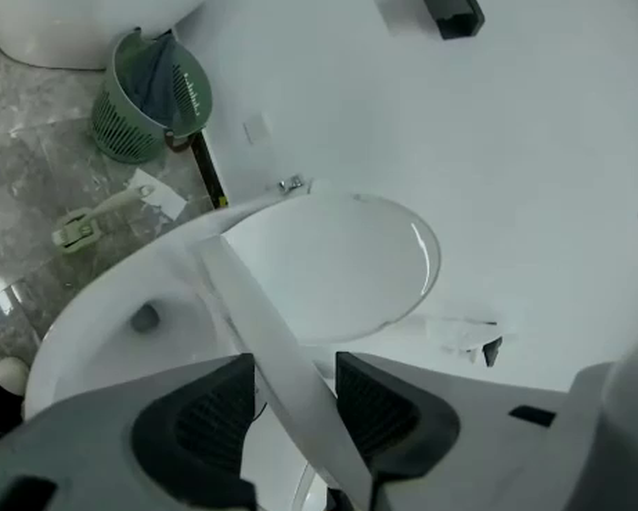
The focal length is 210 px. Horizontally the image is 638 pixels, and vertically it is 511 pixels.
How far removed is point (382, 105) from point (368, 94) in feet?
0.176

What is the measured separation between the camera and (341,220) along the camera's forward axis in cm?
38.7

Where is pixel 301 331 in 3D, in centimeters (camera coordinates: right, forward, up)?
(-4.3, 50.4, -19.1)

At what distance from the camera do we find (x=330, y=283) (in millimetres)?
448

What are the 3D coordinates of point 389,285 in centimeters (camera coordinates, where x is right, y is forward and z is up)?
(15.0, 43.3, -6.4)

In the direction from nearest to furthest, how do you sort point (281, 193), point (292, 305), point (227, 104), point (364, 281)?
point (281, 193) < point (364, 281) < point (292, 305) < point (227, 104)

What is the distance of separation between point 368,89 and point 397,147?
19.6 cm

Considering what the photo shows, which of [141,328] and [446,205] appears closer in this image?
[141,328]

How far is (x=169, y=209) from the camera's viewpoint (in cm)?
68.3

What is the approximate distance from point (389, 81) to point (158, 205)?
88.9 centimetres

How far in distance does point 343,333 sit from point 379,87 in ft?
2.266

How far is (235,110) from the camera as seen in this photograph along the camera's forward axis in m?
0.663

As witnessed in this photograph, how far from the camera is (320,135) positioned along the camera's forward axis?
2.067 feet

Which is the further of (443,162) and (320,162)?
(320,162)

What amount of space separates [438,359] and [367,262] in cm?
79.8

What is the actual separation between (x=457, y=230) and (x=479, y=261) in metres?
0.142

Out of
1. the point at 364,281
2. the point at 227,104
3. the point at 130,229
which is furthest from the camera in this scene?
the point at 227,104

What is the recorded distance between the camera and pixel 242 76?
1.950ft

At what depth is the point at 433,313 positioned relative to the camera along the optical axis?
77.8 centimetres

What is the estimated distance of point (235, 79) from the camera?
23.77 inches

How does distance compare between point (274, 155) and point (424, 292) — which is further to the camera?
point (274, 155)

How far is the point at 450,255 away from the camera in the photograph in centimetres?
66.7

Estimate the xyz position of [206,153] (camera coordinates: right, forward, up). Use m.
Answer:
(-0.481, 0.776, 0.453)
